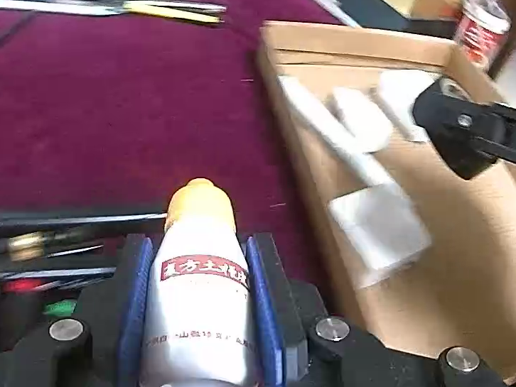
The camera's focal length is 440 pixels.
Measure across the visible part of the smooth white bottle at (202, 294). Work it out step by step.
Actual span ≈ 2.4 cm
Edges: (148, 294), (251, 294)
Span in pixels = 251 − 148 = 103 px
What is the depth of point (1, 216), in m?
0.210
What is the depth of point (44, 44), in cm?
35.1
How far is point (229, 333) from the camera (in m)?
0.085
